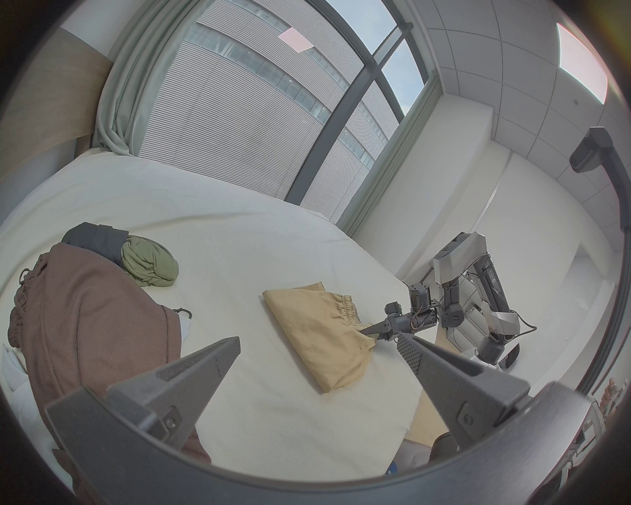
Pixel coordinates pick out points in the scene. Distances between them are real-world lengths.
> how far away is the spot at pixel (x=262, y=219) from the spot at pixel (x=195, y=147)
About 78.2 cm.
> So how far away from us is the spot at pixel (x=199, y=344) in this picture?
About 21.7 cm.
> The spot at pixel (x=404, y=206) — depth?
About 196.3 cm.
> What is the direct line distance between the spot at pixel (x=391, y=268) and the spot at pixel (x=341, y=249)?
About 128.8 cm.
